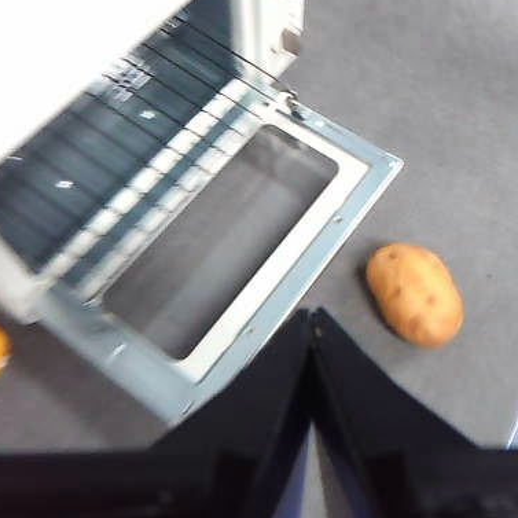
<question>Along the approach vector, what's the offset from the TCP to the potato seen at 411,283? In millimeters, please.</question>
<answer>Close to 342 millimeters.</answer>
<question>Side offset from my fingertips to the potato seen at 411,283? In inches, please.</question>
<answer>Maybe 3 inches right.</answer>
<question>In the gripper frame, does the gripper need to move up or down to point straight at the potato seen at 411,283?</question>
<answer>The gripper should go down.</answer>
